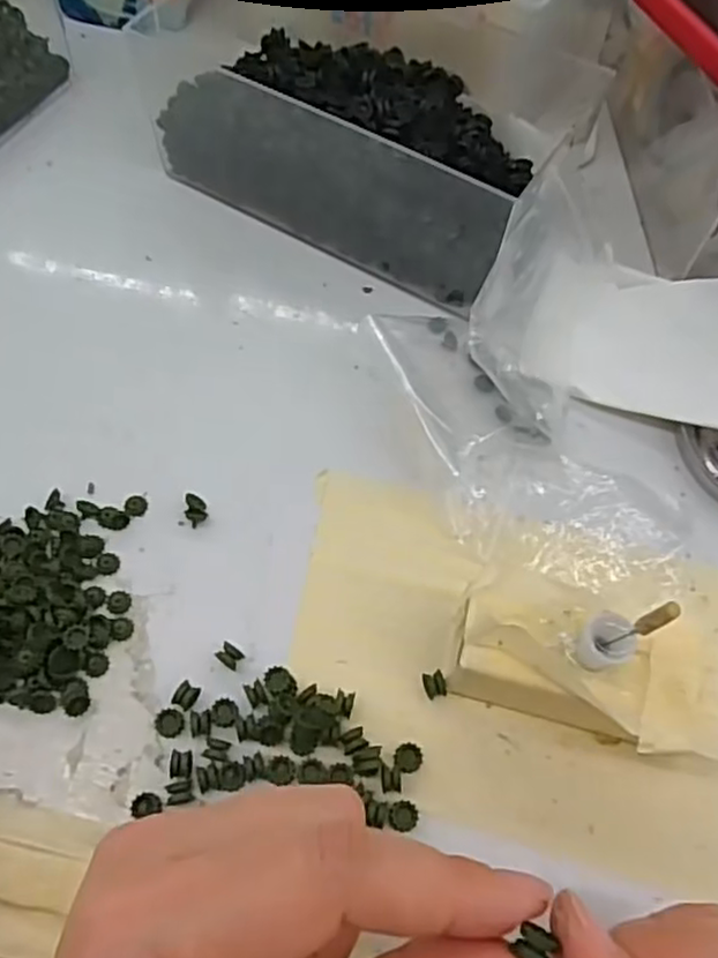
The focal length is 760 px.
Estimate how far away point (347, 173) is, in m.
0.306
